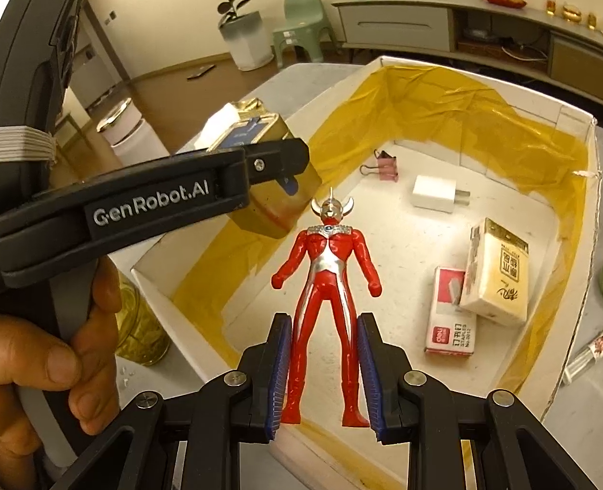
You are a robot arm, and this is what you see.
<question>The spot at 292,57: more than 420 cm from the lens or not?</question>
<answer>No.</answer>
